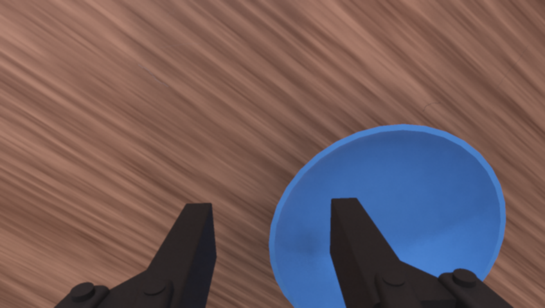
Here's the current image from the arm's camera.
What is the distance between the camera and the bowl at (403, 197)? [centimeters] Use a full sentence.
Looking through the camera, the bowl at (403, 197) is about 22.3 centimeters away.
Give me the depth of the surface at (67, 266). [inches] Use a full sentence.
In this image, the depth of the surface at (67, 266) is roughly 9.0 inches.
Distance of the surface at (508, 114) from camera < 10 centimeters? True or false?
False
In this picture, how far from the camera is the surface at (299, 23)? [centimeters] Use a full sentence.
The depth of the surface at (299, 23) is 19.2 centimeters.
